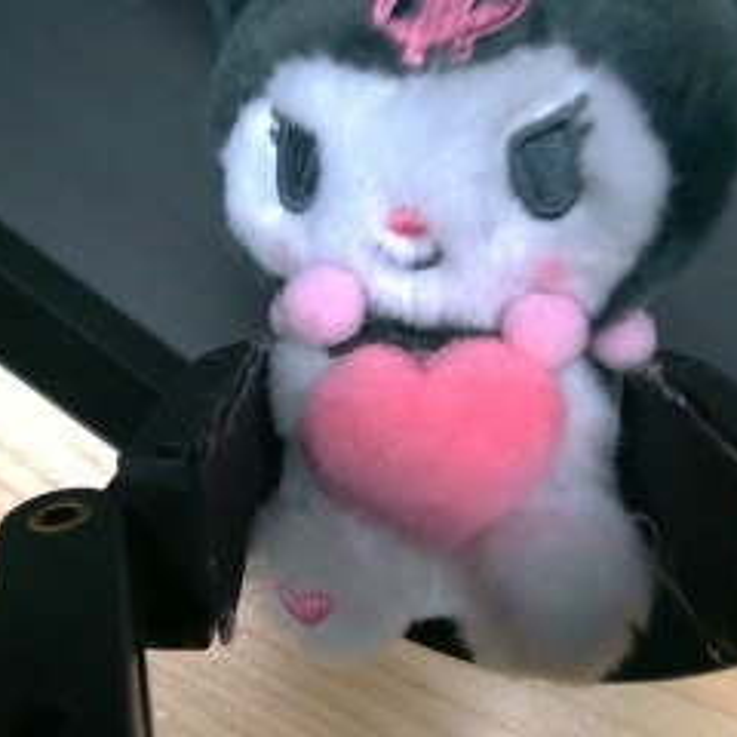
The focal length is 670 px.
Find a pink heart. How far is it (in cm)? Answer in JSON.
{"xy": [428, 437], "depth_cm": 7.1}
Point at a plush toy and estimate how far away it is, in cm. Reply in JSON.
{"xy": [483, 145], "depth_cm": 7.4}
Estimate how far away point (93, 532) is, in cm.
6.5
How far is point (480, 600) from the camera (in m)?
0.072
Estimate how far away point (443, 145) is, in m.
0.077
